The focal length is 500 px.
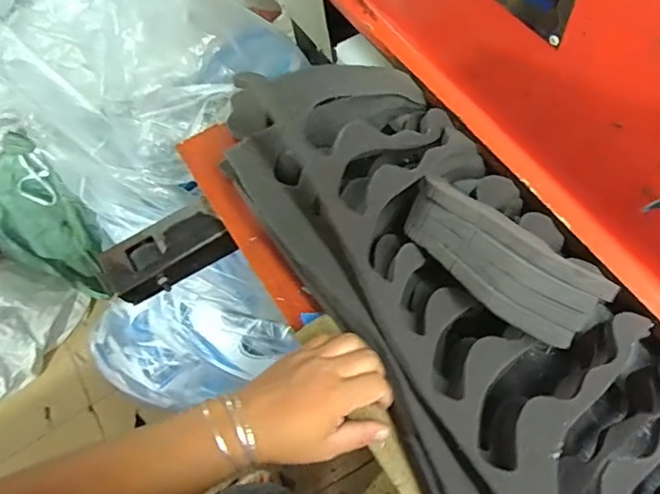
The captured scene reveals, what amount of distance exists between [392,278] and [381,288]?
21 millimetres

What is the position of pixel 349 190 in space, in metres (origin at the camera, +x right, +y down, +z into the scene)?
(0.023, -0.059, 0.516)

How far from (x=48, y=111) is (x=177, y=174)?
20.2 cm

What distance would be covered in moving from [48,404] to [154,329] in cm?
65.7

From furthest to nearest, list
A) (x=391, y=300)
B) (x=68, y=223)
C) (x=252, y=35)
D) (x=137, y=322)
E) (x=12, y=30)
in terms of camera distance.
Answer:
(x=68, y=223), (x=137, y=322), (x=252, y=35), (x=12, y=30), (x=391, y=300)

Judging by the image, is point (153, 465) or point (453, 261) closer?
point (153, 465)

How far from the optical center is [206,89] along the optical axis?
0.731 m

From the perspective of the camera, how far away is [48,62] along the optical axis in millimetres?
784

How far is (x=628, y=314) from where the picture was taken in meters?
0.414

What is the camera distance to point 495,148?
0.503m

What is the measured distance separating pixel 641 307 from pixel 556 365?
107mm

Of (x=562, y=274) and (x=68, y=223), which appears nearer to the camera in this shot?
(x=562, y=274)

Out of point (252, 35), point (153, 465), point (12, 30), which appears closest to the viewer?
point (153, 465)

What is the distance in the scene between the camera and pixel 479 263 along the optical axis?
0.410 m

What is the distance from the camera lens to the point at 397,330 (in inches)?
16.38

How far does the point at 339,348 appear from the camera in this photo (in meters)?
0.426

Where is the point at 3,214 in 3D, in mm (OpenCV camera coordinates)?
(-758, -80, 1295)

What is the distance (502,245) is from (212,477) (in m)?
0.284

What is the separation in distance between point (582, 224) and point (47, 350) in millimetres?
1571

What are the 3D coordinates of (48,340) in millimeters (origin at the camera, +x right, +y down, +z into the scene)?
(-784, 263, 1552)

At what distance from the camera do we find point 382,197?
45.0 centimetres

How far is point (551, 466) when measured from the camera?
352 mm

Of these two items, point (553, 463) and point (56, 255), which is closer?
point (553, 463)
